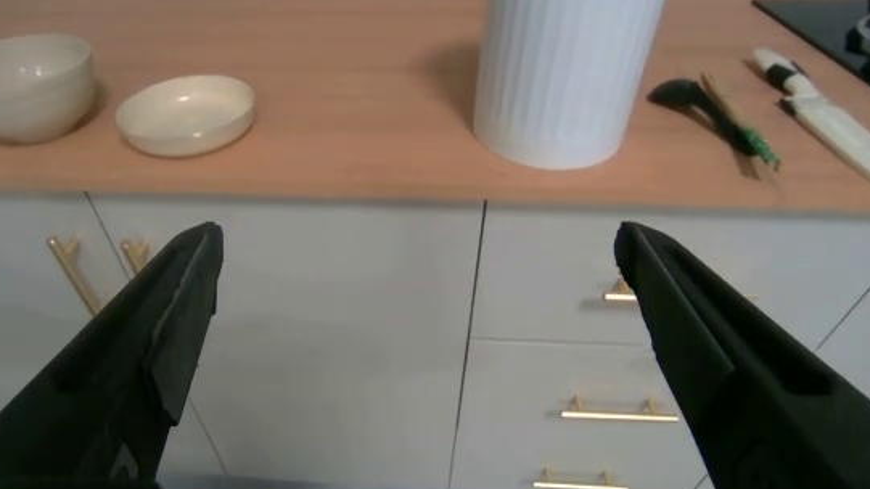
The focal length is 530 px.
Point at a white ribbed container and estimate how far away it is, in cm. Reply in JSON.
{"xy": [573, 15], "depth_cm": 35.8}
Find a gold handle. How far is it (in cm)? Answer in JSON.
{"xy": [66, 250], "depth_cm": 51.7}
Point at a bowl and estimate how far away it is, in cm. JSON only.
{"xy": [2, 74], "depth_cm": 51.9}
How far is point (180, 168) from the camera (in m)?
0.447
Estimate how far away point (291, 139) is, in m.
0.479
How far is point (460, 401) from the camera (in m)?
0.651
